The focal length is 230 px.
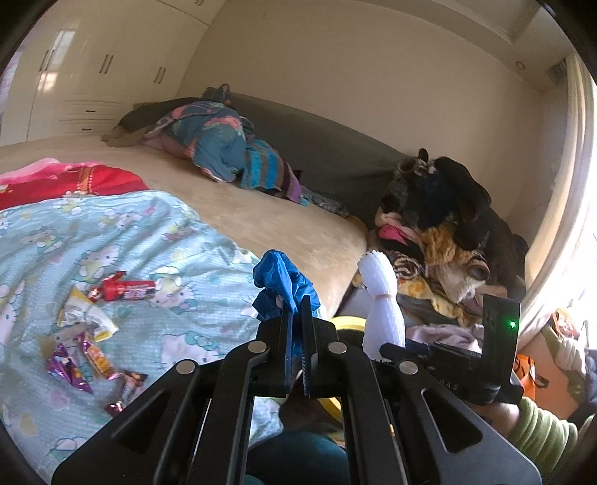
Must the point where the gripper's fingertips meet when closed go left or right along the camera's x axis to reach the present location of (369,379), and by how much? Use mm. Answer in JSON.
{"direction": "right", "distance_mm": 23}

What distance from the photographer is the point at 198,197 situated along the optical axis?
822 mm

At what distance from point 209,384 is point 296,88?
226.7cm

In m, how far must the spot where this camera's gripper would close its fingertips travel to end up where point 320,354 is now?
0.052

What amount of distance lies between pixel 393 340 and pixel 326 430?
21.0 cm

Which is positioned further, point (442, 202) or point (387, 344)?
point (442, 202)

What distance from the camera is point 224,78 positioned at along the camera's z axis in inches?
78.18

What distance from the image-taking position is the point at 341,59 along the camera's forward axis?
1.549 m

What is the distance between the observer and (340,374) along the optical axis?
0.226 feet

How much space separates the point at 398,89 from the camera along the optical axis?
1468 millimetres

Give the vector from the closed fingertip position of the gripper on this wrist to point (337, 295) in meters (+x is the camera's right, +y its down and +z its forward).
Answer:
(0.126, 0.120, 0.566)

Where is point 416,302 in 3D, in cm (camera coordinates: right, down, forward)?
(59.0, 28.2, 99.7)

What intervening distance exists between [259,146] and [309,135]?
21.66 inches

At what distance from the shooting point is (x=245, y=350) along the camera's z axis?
7.6 centimetres

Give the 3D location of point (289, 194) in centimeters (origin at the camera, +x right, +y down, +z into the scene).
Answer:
(-3.9, -27.7, 123.7)

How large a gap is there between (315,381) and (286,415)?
31.2cm

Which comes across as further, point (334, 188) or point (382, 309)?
point (334, 188)

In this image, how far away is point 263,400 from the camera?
0.261 metres

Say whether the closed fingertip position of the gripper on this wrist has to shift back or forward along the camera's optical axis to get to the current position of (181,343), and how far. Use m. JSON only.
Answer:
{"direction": "forward", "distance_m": 0.126}

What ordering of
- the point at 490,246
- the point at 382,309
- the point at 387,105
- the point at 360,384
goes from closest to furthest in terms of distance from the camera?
the point at 360,384, the point at 382,309, the point at 490,246, the point at 387,105

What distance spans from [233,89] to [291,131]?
1053 mm

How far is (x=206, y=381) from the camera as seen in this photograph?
2.54 inches

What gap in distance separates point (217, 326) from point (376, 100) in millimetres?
1991

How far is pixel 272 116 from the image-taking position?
1711 mm

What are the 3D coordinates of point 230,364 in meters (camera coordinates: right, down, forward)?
(-0.023, 0.040, 0.068)

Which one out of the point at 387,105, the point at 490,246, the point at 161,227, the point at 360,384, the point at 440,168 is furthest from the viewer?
the point at 387,105

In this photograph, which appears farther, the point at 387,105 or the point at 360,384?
the point at 387,105
